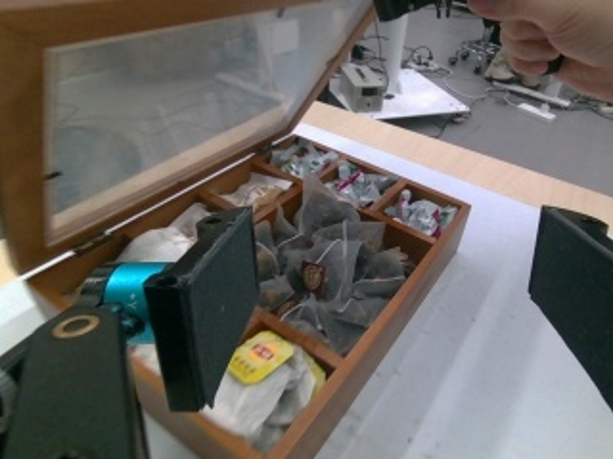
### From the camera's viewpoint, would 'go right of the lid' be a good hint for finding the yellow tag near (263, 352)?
yes

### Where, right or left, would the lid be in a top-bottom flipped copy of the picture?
left

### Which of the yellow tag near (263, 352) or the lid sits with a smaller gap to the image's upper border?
the lid

